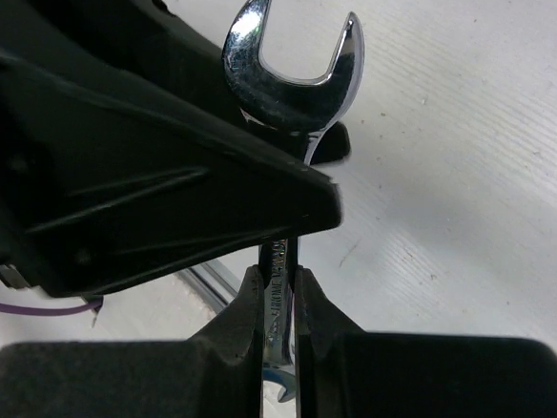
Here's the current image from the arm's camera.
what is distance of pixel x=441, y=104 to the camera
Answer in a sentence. That's 254 mm.
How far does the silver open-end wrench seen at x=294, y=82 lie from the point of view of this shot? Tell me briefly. 104 mm, roughly.
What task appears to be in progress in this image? A gripper appears to be grasping and holding a wrench.
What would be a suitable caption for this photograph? A black robotic gripper holds a shiny wrench above a pale surface.
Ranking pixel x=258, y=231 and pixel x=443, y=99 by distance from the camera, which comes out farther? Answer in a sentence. Pixel x=443, y=99 is further.
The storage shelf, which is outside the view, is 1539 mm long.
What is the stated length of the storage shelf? 1539 mm
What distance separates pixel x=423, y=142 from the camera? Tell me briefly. 261 mm, roughly.
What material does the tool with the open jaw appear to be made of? It appears to be made of polished metal.
